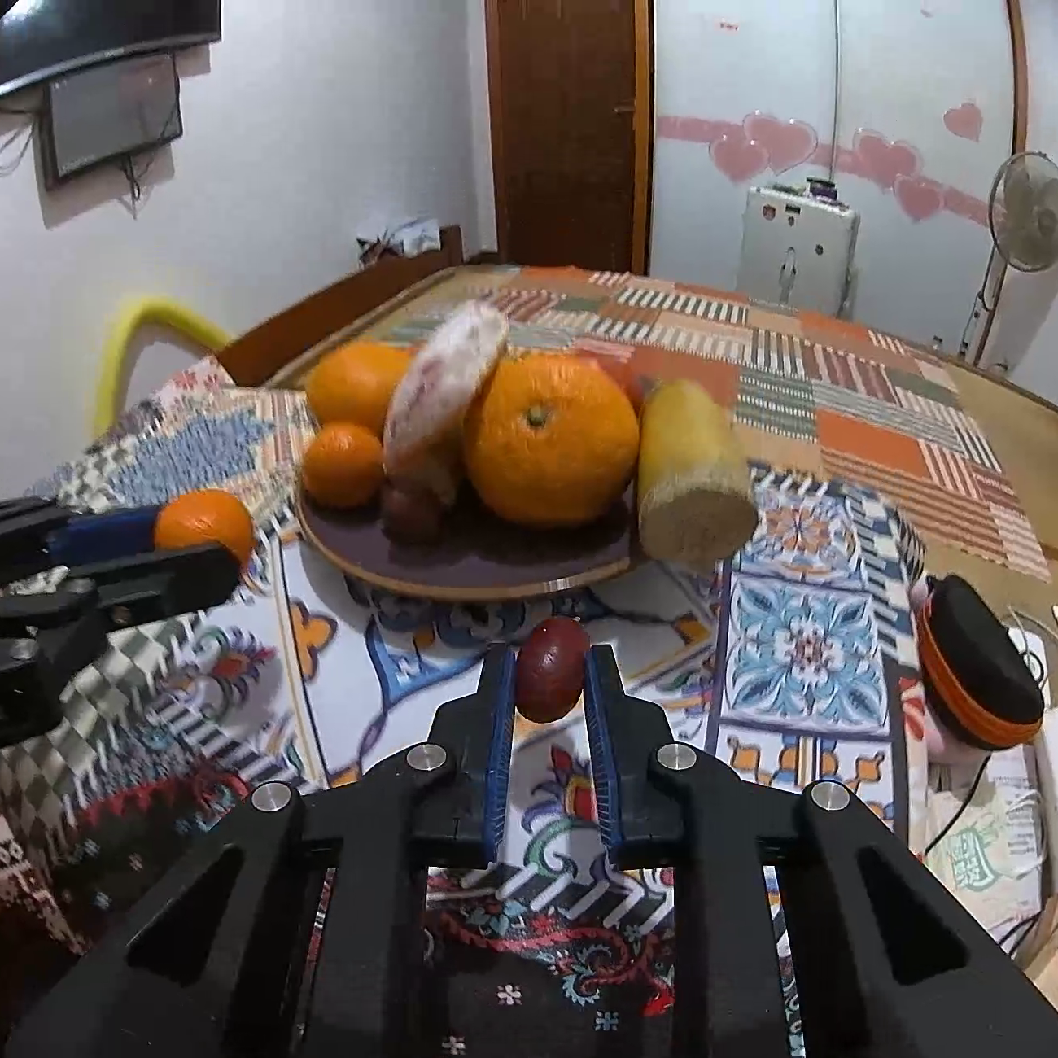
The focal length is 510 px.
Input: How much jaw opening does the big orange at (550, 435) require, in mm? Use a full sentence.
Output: The width across the big orange at (550, 435) works out to 61 mm.
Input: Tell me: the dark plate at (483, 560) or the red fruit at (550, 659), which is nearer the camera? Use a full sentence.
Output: Between the dark plate at (483, 560) and the red fruit at (550, 659), the lens is nearest to the red fruit.
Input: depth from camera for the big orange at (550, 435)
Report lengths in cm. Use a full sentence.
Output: Measured from the camera, the big orange at (550, 435) is 16.5 cm away.
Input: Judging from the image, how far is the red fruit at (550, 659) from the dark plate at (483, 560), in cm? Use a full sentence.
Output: The 3D distance between the red fruit at (550, 659) and the dark plate at (483, 560) comes to 7.8 cm.
